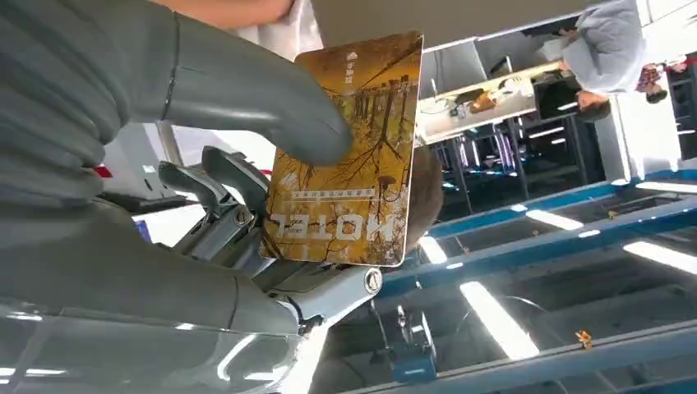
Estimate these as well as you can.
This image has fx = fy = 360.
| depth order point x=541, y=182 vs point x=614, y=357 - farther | point x=541, y=182 |
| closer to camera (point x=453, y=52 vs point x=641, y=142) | point x=453, y=52 |
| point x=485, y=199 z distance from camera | 18.3ft |
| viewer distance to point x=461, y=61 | 8.2ft |
